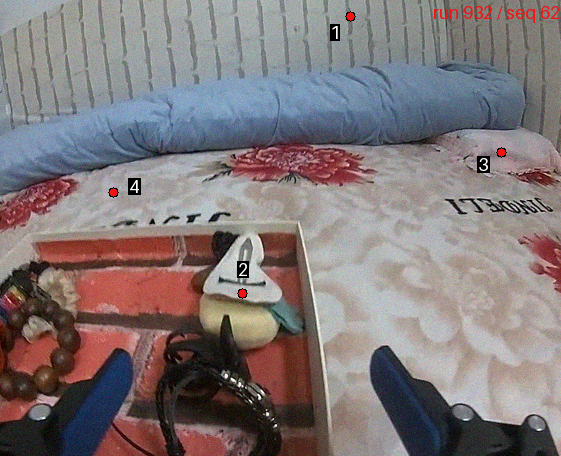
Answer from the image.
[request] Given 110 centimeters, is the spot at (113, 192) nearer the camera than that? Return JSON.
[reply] {"result": true}
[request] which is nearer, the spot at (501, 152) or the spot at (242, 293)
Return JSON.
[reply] {"result": "spot at (242, 293)"}
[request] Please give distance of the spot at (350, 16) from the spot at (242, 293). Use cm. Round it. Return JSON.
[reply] {"result_cm": 115}
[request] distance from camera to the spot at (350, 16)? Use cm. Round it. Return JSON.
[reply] {"result_cm": 92}
